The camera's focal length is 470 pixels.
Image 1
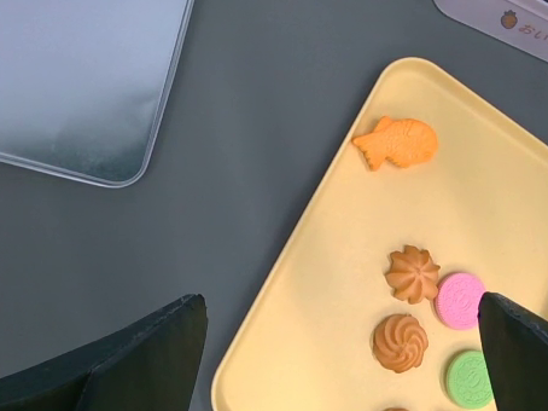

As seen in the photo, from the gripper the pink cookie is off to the right.
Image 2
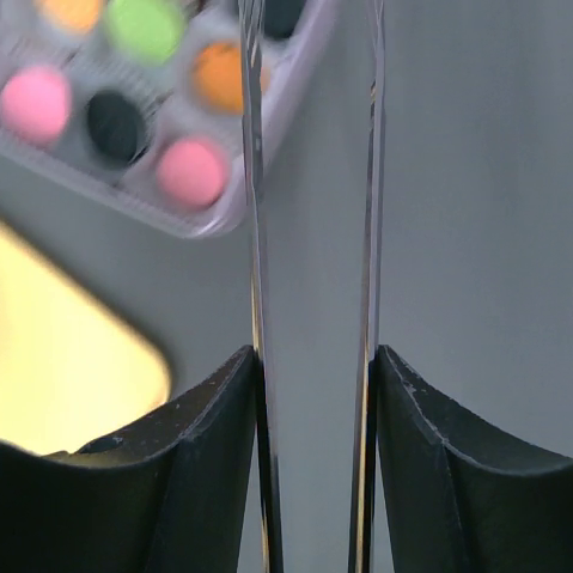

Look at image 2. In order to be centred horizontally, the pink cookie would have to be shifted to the right.
